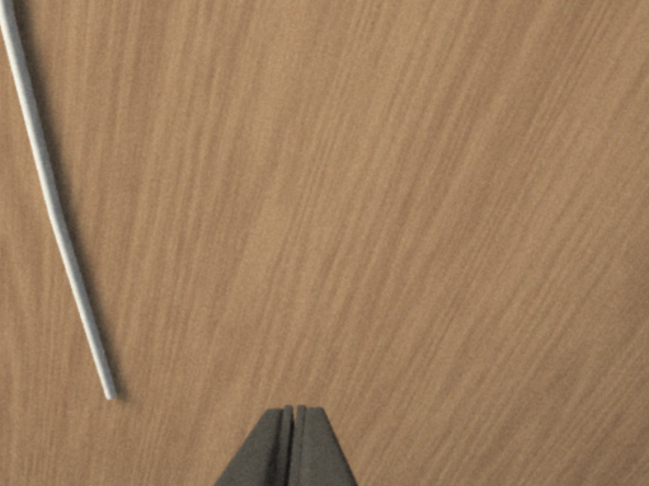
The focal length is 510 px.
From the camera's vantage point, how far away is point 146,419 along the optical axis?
24.9 centimetres

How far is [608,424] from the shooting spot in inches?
9.31

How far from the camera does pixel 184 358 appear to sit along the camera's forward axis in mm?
231

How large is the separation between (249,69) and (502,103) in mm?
86

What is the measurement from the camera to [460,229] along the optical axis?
194mm

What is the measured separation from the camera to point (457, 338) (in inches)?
8.57

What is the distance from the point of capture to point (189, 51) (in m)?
0.17

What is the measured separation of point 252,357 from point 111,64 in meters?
0.13

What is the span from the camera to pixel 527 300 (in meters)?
0.21

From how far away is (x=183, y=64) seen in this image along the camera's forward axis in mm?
172

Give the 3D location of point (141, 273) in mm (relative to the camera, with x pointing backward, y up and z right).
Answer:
(-211, -12, -73)

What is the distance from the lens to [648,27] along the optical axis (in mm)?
158

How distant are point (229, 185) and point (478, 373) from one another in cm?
13.6

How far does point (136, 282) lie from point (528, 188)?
159mm

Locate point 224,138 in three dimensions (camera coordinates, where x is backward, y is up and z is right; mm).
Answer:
(-183, 37, -35)

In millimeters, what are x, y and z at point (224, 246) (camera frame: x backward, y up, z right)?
(-203, -2, -39)
